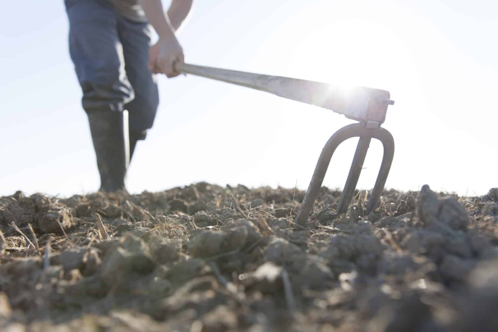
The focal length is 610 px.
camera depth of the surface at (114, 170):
2.38 metres
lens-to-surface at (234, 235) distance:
1.30 metres
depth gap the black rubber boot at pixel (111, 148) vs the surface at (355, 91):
0.77 metres
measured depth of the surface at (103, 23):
2.26 metres
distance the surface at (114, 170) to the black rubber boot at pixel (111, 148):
0.10 metres
